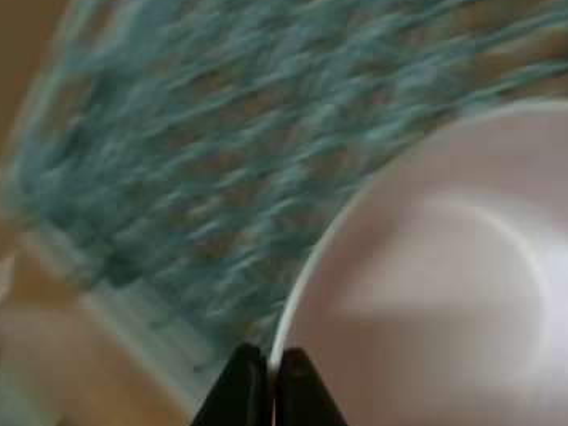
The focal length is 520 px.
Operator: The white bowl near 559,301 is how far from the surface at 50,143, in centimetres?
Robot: About 46.3 cm.
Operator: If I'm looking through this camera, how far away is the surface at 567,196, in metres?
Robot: Around 0.126 m.
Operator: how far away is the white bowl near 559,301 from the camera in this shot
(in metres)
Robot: It's roughly 0.137 m from the lens.
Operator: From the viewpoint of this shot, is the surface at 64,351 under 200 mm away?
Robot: no
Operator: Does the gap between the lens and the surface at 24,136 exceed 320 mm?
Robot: yes
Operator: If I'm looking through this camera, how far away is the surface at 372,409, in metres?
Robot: I'd estimate 0.129 m.
